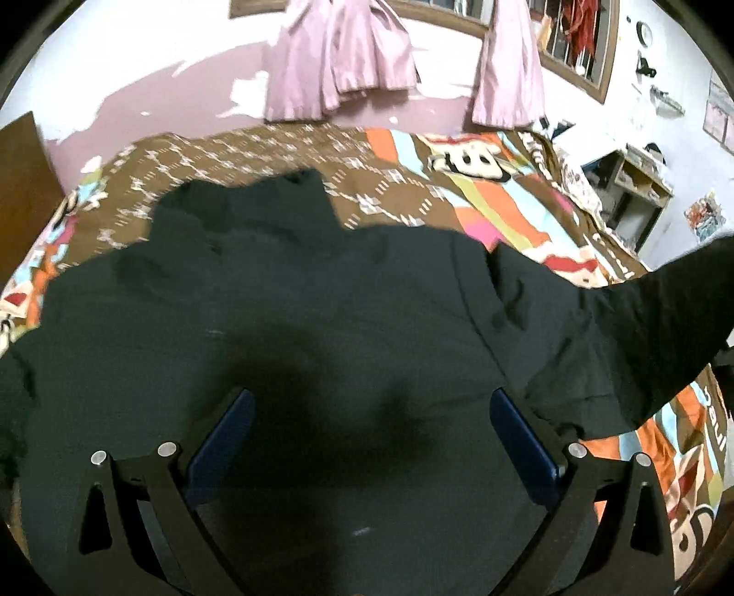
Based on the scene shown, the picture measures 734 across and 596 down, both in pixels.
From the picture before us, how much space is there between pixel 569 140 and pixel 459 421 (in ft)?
4.312

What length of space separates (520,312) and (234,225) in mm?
306

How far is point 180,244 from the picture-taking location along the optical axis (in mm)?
232

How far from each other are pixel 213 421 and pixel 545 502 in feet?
0.359

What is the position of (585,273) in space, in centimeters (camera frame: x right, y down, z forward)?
(44.1, -7.3, 44.3)

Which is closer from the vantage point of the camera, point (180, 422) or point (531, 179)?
point (180, 422)

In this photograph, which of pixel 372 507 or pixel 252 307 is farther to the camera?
pixel 252 307

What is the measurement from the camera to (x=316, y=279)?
25.8 centimetres

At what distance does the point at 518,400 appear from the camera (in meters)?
0.089

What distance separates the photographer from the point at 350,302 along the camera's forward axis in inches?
9.59

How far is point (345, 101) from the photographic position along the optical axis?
752mm

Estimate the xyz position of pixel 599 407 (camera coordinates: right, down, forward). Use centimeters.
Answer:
(20.8, 8.9, 17.7)

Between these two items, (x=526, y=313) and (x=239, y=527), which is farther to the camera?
(x=526, y=313)

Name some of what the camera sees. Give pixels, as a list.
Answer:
- lifted sleeve [665,321]

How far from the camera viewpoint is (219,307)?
0.239 m

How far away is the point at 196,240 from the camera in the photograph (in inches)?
9.48

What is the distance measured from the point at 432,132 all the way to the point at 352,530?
116.5 centimetres

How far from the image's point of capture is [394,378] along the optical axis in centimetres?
20.2
